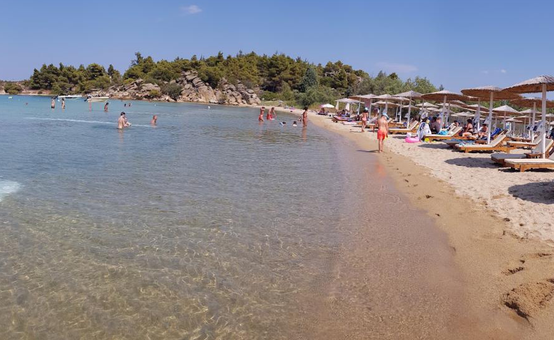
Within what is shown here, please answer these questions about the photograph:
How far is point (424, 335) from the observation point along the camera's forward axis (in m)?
3.53

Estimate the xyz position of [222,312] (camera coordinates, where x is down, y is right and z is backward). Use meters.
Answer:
(1.31, -0.49, -3.99)

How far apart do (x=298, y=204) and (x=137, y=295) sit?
13.0ft

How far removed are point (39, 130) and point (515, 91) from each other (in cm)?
2097

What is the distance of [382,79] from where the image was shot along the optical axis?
198ft

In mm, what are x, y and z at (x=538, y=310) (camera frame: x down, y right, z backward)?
(1275, 2383, -3724)

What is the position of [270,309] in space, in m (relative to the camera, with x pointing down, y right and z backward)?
(1.31, -0.05, -4.03)

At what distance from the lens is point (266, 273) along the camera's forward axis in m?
4.78

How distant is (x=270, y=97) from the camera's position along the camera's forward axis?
78.9m

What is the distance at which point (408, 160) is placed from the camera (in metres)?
13.3

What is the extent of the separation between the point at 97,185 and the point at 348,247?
5721mm

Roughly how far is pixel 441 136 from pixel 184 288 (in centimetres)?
1761

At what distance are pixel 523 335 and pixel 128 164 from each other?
34.0ft

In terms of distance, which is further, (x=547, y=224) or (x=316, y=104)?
(x=316, y=104)

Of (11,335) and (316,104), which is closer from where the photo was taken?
(11,335)

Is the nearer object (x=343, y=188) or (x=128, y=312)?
(x=128, y=312)

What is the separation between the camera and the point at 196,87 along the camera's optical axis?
79.2m

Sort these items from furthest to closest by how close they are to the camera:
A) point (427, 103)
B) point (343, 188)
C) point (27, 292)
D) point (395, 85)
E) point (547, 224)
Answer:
point (395, 85) → point (427, 103) → point (343, 188) → point (547, 224) → point (27, 292)

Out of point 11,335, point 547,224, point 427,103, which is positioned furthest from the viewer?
point 427,103

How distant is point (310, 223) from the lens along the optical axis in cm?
663

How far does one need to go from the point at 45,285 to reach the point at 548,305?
4.88 meters

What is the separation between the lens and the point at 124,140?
17.6m

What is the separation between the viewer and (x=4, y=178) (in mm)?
9655
